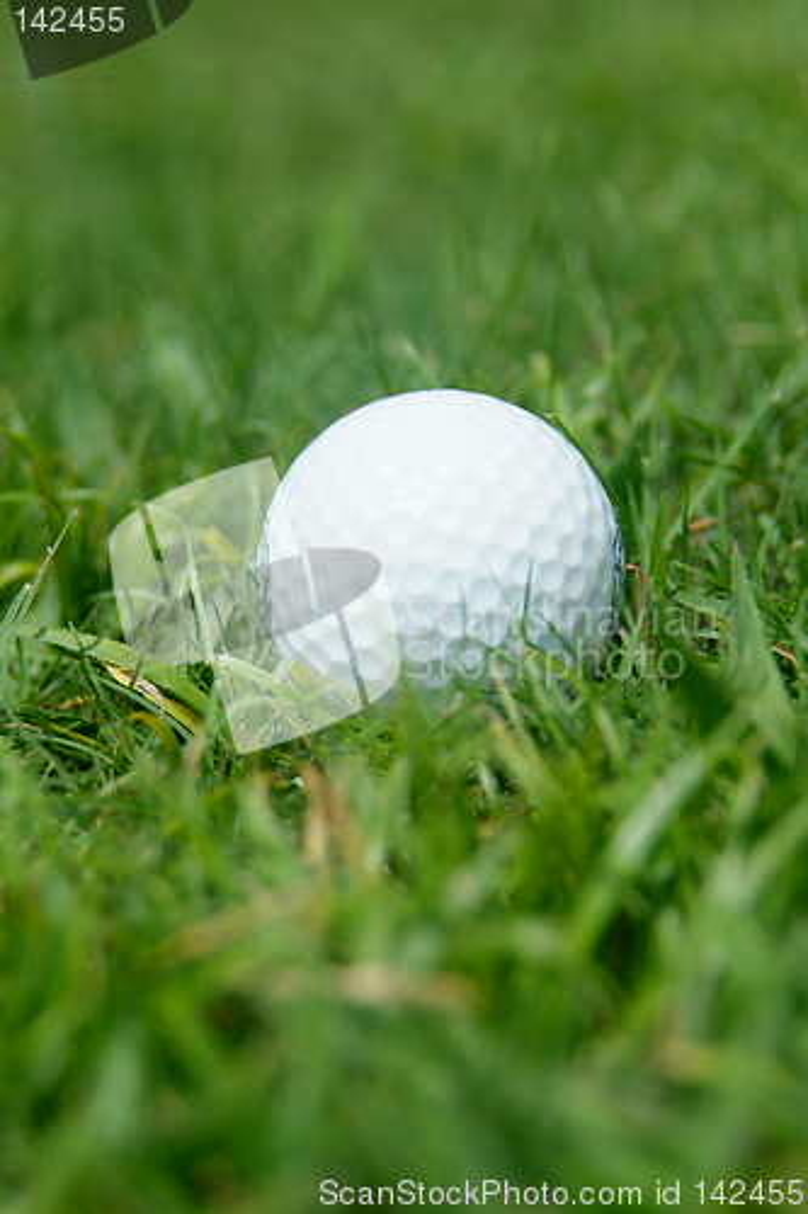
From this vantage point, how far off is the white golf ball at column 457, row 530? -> About 16.7 cm
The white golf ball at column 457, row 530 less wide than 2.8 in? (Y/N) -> Y
